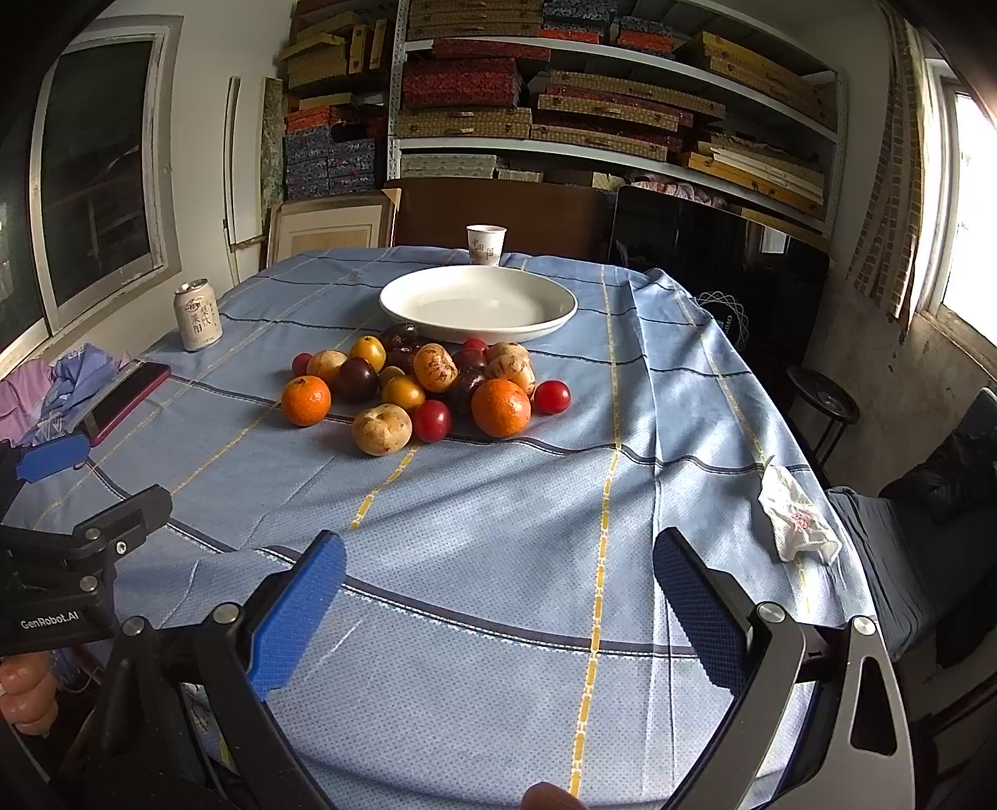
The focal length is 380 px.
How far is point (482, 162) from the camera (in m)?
1.27
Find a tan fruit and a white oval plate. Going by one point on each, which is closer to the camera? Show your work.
Tan fruit: pixel (382, 428), depth ≈ 26.5 cm
White oval plate: pixel (458, 302), depth ≈ 52.4 cm
Depths: 26.5 < 52.4
Closer: tan fruit
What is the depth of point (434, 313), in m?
0.48
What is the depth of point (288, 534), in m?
0.20
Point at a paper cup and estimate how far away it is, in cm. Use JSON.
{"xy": [486, 240], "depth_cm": 63.0}
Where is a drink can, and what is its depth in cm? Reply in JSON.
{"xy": [195, 304], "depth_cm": 36.7}
